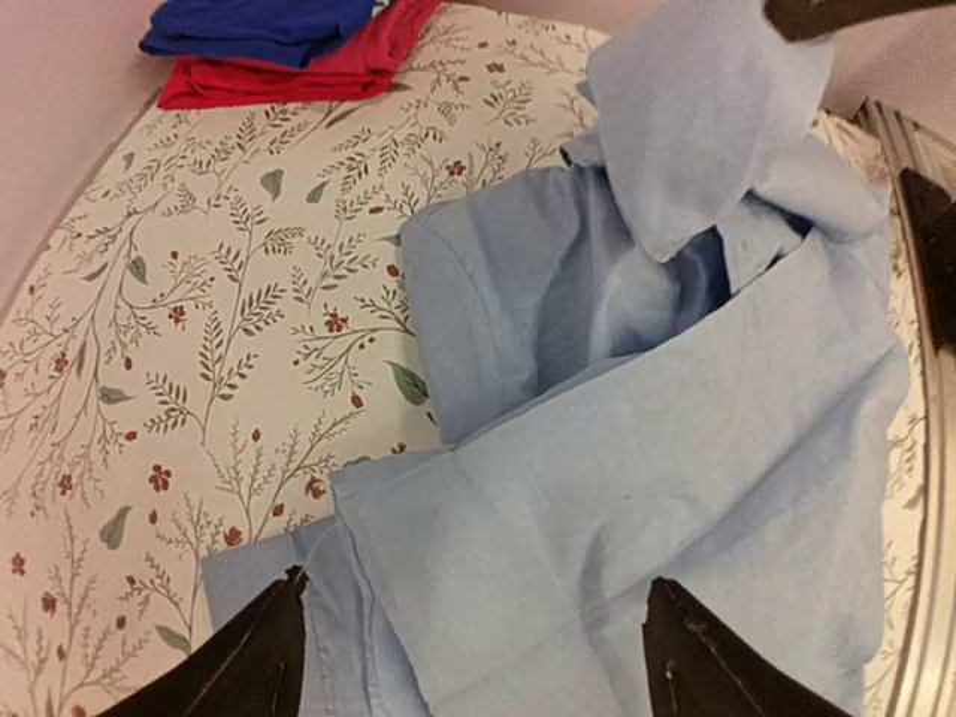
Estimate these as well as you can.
Q: which one's closer to the fingertips, the bare floral table cover at (206, 339) or the cloth at (287, 33)?
A: bare floral table cover
Q: Given that the red-pink garment at (360, 70) won't move, must the bare floral table cover at (206, 339) go left or right to reach it?
A: right
Q: The direction from the bare floral table cover at (206, 339) to the red-pink garment at (360, 70) in the image: down or up?
A: up
